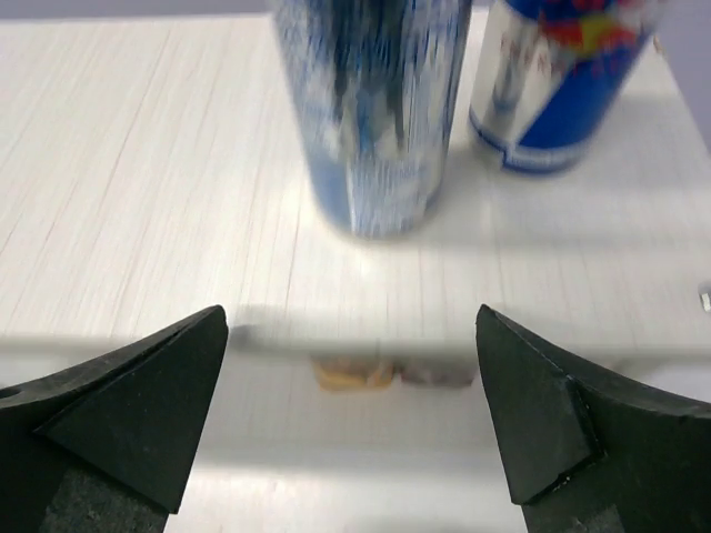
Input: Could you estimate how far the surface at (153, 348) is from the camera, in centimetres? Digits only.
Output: 10.3
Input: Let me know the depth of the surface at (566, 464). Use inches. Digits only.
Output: 3.1
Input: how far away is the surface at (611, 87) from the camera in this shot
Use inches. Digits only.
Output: 5.8
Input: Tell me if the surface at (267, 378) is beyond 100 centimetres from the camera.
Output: nope
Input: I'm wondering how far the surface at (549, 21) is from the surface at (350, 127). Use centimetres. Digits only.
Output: 6.8
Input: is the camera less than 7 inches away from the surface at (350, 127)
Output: yep
